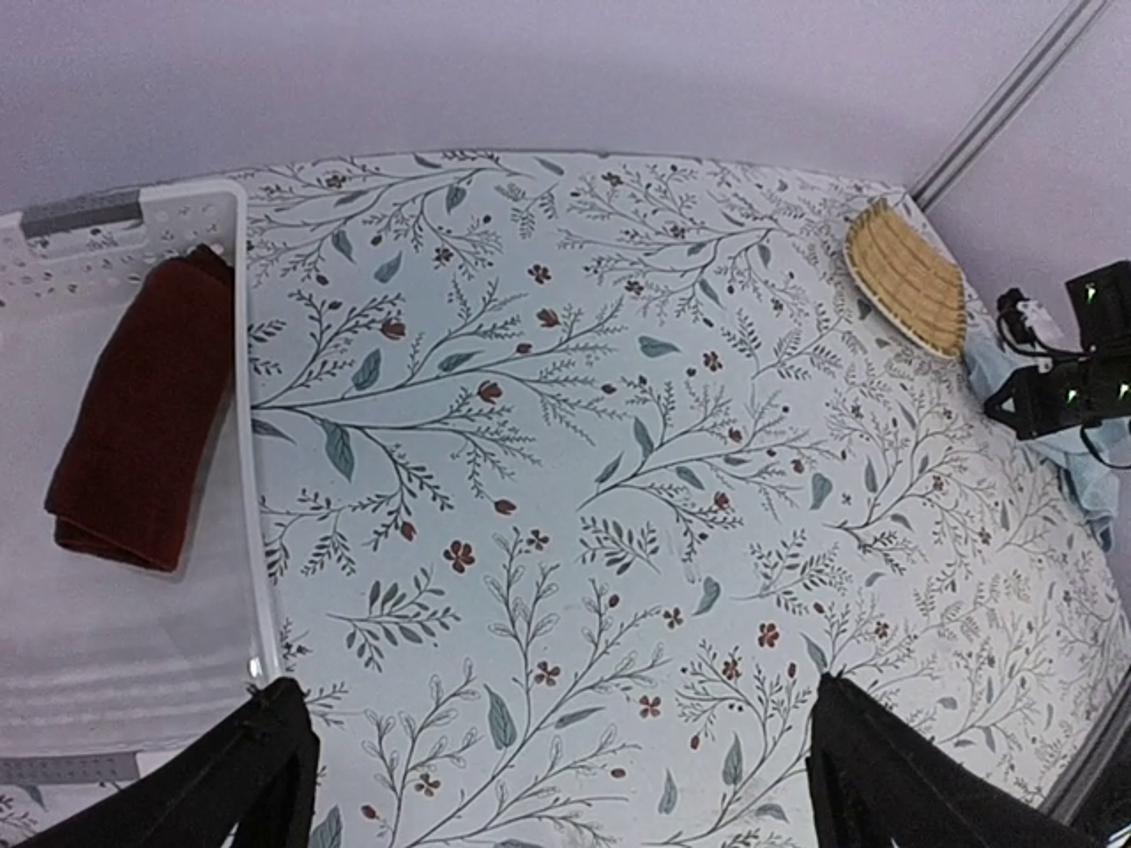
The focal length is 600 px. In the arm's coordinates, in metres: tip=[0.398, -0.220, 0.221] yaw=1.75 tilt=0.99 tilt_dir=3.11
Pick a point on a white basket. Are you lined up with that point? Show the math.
White basket: pixel (124, 658)
Spot straight below the gripper: (433, 718)
Gap right in the image ≈ -0.166 m
Gap up in the image ≈ 0.007 m
Image right, in the arm's axes = (cos(yaw), sin(yaw)) = (cos(1.75), sin(1.75)) = (-0.178, 0.984)
Image up, in the arm's axes = (-sin(yaw), cos(yaw)) = (-0.984, -0.178)
Move = gap right × image right + gap up × image up = -0.166 × (-0.178, 0.984) + 0.007 × (-0.984, -0.178) = (0.023, -0.165) m
Target = tip + move = (0.398, -0.220) + (0.023, -0.165) = (0.421, -0.385) m
Length of the move = √(0.023² + (-0.165)²) = 0.167 m
Lined up (within 0.02 m)? 0.167 ≥ 0.02, so no
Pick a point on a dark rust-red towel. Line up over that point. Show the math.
Dark rust-red towel: pixel (119, 495)
Spot straight below the gripper: (433, 718)
Gap right in the image ≈ -0.164 m
Gap up in the image ≈ 0.080 m
Image right, in the arm's axes = (cos(yaw), sin(yaw)) = (cos(1.75), sin(1.75)) = (-0.178, 0.984)
Image up, in the arm's axes = (-sin(yaw), cos(yaw)) = (-0.984, -0.178)
Move = gap right × image right + gap up × image up = -0.164 × (-0.178, 0.984) + 0.080 × (-0.984, -0.178) = (-0.050, -0.176) m
Target = tip + move = (0.398, -0.220) + (-0.050, -0.176) = (0.348, -0.396) m
Length of the move = √((-0.050)² + (-0.176)²) = 0.183 m
Lined up to begin with (within 0.02 m)? 0.183 ≥ 0.02, so no
